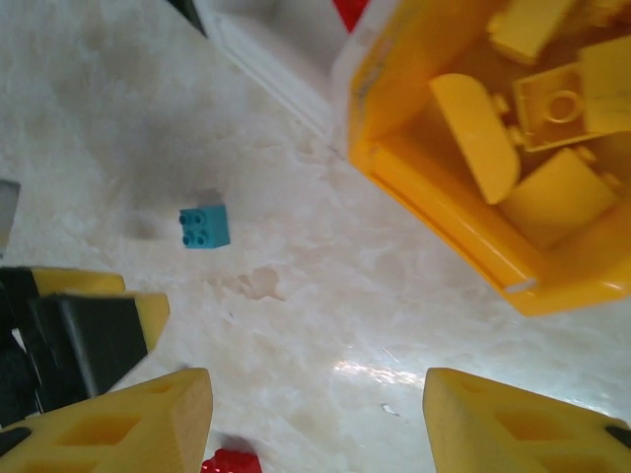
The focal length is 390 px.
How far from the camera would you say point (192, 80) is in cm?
29.8

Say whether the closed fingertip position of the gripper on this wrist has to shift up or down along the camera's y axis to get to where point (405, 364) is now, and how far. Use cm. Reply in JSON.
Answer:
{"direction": "down", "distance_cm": 4.5}

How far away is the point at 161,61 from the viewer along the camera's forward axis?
1.022 ft

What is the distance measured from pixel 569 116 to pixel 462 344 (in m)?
0.134

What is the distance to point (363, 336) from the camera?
0.264 meters

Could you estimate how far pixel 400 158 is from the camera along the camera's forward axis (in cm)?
18.5

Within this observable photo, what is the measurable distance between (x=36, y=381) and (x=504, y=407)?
0.218 m

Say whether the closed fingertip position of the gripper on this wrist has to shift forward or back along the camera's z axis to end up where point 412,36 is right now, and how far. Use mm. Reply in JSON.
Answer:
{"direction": "forward", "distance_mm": 50}

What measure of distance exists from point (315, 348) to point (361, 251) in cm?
8.5

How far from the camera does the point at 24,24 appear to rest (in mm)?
402

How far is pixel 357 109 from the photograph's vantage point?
161mm

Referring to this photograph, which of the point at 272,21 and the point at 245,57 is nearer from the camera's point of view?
the point at 245,57

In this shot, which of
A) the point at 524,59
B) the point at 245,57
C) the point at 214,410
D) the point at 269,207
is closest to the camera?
the point at 524,59

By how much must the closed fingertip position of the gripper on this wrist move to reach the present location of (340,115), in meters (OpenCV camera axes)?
(0.011, -0.093, 0.084)

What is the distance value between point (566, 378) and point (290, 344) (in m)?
0.180

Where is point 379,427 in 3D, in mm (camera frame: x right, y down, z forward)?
(45, 131, 271)

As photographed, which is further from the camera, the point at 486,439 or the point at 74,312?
the point at 74,312

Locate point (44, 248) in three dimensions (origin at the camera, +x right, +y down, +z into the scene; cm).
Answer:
(-33.2, 1.0, 47.0)

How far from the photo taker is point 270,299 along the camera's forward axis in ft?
0.983

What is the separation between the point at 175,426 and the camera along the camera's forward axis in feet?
0.235

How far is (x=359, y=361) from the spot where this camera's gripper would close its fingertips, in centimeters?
18.5

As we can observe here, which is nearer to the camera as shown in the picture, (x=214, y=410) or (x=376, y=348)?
(x=376, y=348)

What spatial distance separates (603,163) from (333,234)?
15.0 cm

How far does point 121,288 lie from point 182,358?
3.90 inches

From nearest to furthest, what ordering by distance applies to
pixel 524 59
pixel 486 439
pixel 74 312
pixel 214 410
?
1. pixel 486 439
2. pixel 524 59
3. pixel 74 312
4. pixel 214 410

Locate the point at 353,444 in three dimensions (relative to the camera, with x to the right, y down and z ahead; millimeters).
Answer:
(28, 151, 285)

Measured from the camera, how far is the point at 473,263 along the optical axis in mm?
185
